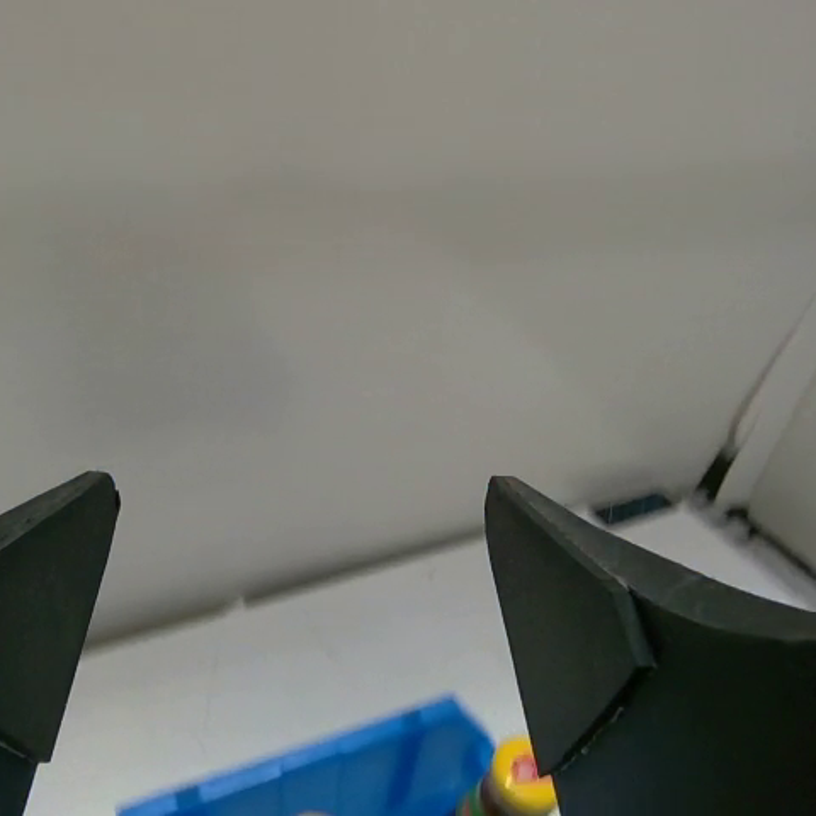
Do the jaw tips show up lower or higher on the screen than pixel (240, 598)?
higher

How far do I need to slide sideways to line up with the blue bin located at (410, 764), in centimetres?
6.3 centimetres right

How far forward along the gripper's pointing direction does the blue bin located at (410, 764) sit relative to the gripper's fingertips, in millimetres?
14 millimetres

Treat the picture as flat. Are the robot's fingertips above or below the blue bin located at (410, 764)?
above

